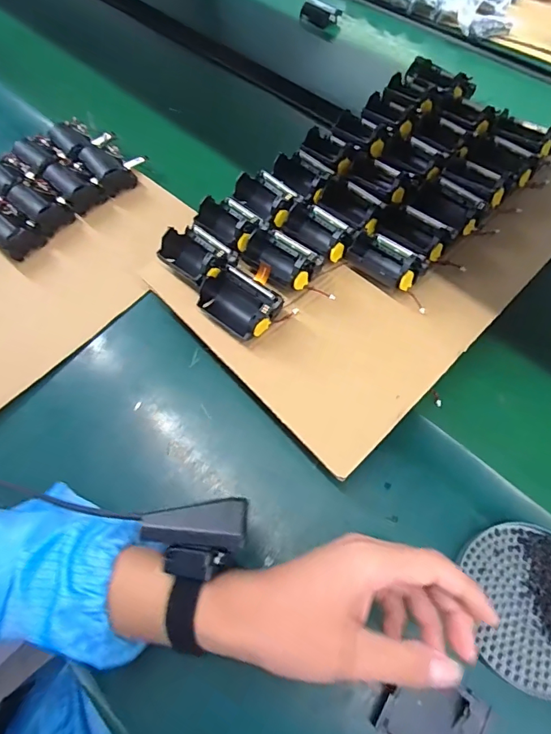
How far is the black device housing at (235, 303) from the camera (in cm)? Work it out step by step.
Edge pixels: (203, 280), (270, 326)
Actual size ≈ 8.0 cm
Apparent size = √((270 - 203)² + (326 - 280)²) = 81 px
Focal length ≈ 450 px
Distance from the camera = focal length × actual size / apparent size = 450 × 8.0 / 81 = 44.4 cm
